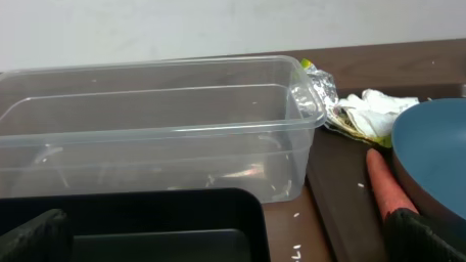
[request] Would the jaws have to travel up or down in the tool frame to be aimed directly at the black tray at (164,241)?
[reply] down
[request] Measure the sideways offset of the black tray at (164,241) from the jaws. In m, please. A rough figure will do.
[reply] 0.05 m to the left
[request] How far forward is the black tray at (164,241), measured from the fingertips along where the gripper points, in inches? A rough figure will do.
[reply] roughly 5 in
